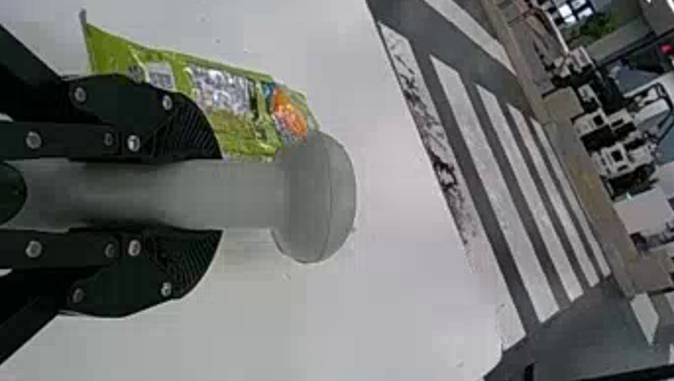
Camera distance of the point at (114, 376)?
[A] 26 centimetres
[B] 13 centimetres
[A] 26 centimetres
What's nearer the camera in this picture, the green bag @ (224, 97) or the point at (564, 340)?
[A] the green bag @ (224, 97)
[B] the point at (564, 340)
[A] the green bag @ (224, 97)
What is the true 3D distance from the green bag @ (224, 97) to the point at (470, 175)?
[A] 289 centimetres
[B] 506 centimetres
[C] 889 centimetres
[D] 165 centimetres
[A] 289 centimetres
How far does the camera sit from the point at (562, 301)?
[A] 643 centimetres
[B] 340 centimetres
[B] 340 centimetres
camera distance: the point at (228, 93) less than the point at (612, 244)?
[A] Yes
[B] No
[A] Yes
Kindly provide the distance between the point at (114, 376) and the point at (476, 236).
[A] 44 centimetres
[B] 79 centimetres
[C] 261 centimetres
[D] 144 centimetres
[C] 261 centimetres
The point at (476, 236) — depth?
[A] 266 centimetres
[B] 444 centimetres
[A] 266 centimetres
